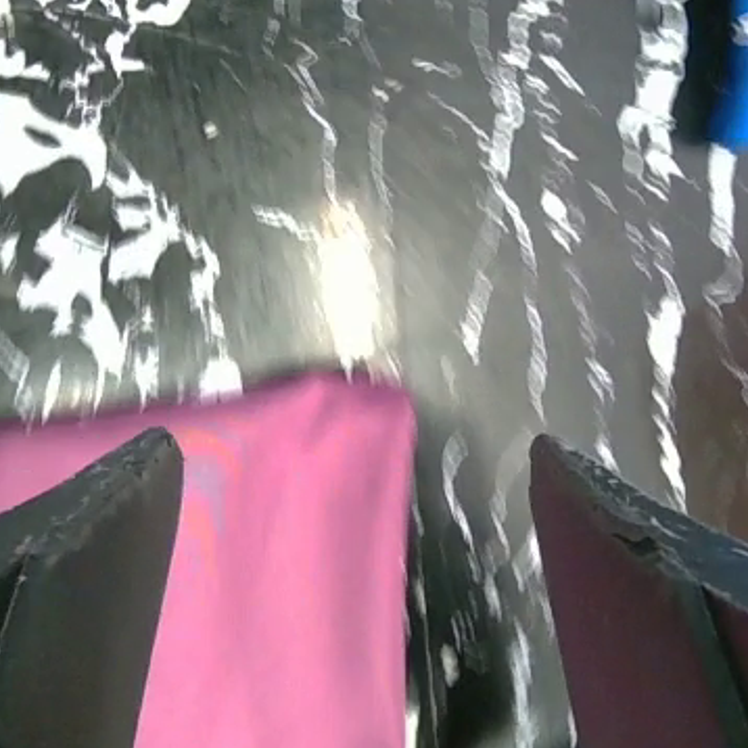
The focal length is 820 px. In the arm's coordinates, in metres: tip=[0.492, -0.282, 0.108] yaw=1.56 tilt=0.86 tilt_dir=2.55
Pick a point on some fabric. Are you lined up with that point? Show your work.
Fabric: at (272, 719)
Going straight down, the gripper lands at: (182, 360)
Gap right in the picture ~ 0.025 m
Gap up in the picture ~ -0.121 m
Picture right, in the arm's axes = (cos(yaw), sin(yaw)) = (cos(1.56), sin(1.56)) = (0.011, 1.000)
Picture up, in the arm's axes = (-sin(yaw), cos(yaw)) = (-1.000, 0.011)
Move = gap right * picture right + gap up * picture up = 0.025 * (0.011, 1.000) + (-0.121) * (-1.000, 0.011) = (0.121, 0.024) m
Goal = tip + move = (0.492, -0.282) + (0.121, 0.024) = (0.613, -0.258) m
Distance to move = sqrt(0.121**2 + 0.024**2) = 0.123 m
Lined up (within 0.02 m)? 0.123 >= 0.02, so no
